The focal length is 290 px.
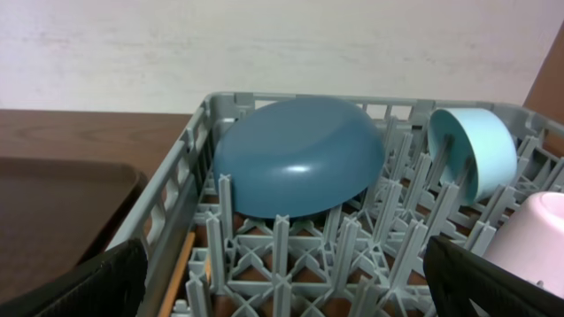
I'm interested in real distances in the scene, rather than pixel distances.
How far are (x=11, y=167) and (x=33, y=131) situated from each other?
136 mm

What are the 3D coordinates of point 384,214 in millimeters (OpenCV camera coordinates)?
(100, 55, 282)

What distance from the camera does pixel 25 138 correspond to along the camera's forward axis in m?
0.491

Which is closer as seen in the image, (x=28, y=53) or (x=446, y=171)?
(x=446, y=171)

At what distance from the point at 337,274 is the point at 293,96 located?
0.864ft

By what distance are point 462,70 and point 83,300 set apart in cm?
69.2

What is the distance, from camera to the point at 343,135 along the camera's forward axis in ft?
0.899

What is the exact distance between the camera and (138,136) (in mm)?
513

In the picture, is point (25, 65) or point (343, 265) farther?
point (25, 65)

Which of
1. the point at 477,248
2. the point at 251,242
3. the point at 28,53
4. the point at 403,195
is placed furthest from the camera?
the point at 28,53

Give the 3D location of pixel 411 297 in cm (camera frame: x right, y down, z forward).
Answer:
(11.3, 12.2, 25.1)

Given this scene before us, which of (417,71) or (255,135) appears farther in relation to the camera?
(417,71)

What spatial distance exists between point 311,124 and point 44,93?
59.0 centimetres

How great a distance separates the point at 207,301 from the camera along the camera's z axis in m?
0.182

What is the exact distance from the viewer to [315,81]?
580 millimetres

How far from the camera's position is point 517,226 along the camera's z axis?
23.2cm

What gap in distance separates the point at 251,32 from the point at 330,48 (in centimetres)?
15.3

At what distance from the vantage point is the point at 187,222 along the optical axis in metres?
0.300

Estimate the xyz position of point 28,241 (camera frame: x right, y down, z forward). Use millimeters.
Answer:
(-270, 88, 301)

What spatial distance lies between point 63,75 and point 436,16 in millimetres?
724

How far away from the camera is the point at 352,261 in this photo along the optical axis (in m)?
0.283

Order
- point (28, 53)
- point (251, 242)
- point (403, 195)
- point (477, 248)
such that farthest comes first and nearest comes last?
point (28, 53) → point (403, 195) → point (251, 242) → point (477, 248)

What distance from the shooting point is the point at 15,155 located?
0.443m
